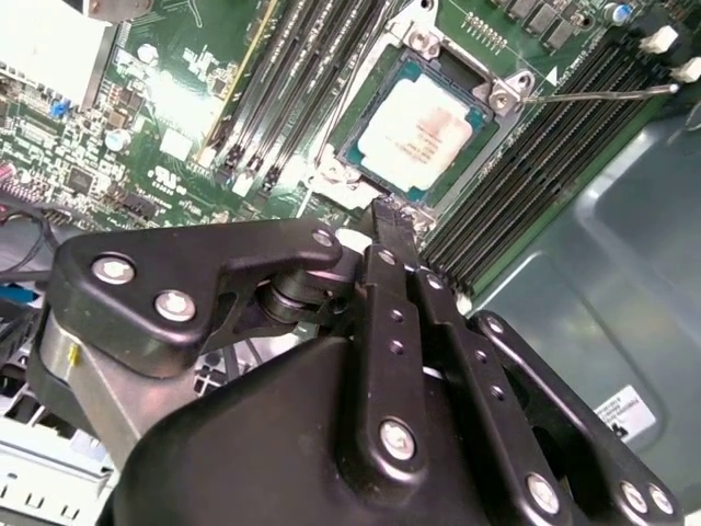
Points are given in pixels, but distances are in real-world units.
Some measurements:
As the crow flies, pixel (514, 227) to pixel (624, 215) is 2.0 inches.
Pixel (548, 345) appears at a camera distance of 7.8 inches.
From the lens, pixel (514, 227) is about 9.1 inches away.
Between pixel (624, 215) and pixel (186, 351), the object deeper in the scene is pixel (624, 215).
Pixel (604, 107) is at a depth of 7.8 inches.
Pixel (337, 352) lies at a distance from pixel (431, 408) of about 0.8 inches.
The depth at pixel (431, 408) is 3.3 inches.
